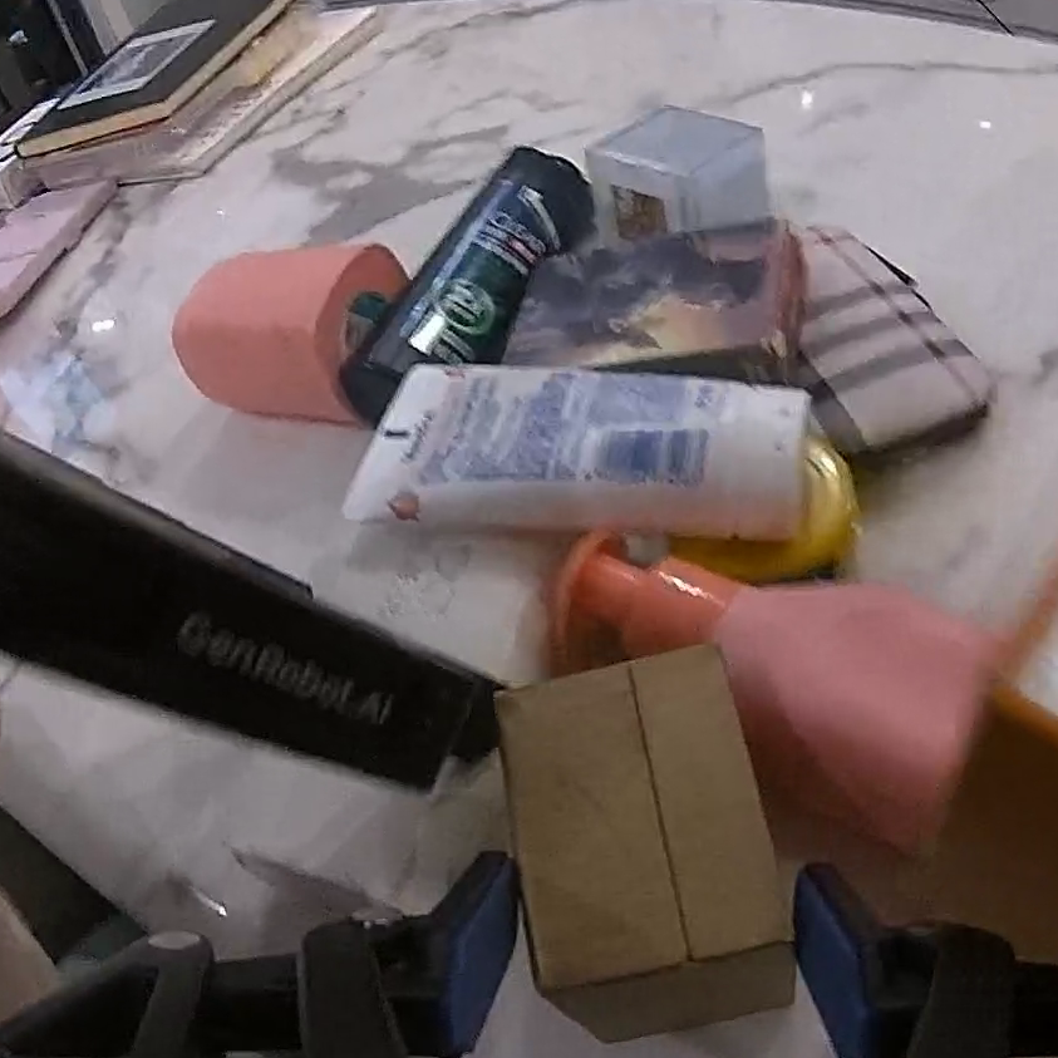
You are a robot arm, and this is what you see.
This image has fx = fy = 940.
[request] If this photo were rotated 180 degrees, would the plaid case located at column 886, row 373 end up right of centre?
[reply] no
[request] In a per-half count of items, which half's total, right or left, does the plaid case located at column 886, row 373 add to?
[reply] right
